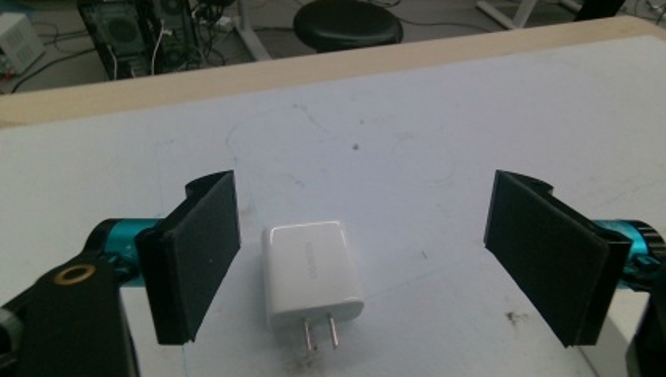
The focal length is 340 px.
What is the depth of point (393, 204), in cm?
23.6
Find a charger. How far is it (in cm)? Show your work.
Location: (311, 278)
Endpoints: (307, 223), (316, 323)
Apparent span = √((316 − 307)² + (323 − 223)²) = 100 px
True span ≈ 5.1 cm
Distance from the camera = focal length × true span ÷ apparent span = 340 × 5.1 ÷ 100 = 17.3 cm
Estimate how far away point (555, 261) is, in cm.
7.8
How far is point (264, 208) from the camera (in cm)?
22.4
